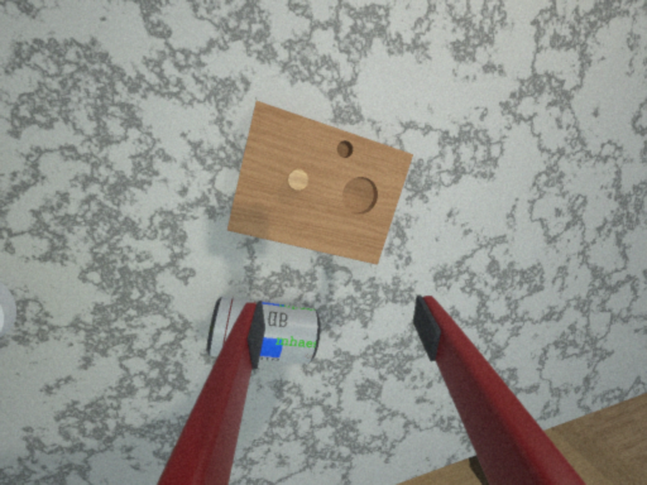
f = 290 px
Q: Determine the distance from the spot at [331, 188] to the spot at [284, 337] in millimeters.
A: 178
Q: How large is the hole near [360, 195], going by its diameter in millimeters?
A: 45
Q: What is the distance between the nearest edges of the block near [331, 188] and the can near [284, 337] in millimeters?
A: 72
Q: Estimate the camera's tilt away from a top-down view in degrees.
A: 18
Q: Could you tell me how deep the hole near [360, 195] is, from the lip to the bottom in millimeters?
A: 14
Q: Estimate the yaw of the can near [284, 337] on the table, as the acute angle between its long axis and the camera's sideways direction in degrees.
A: 13
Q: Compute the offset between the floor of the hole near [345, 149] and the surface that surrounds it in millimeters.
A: 20
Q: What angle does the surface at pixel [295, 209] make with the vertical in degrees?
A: 90
